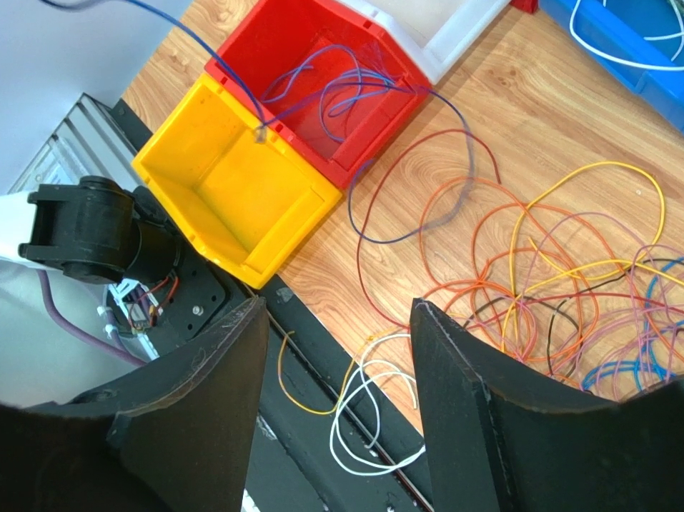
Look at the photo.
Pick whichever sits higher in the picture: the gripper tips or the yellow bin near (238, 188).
the yellow bin near (238, 188)
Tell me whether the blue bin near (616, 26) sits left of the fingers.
no
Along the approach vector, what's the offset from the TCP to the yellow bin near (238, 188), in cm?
29.1 cm
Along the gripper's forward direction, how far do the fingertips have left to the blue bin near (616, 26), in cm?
24.1 cm
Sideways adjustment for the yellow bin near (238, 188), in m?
0.109 m left
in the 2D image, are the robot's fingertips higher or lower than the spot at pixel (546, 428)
higher
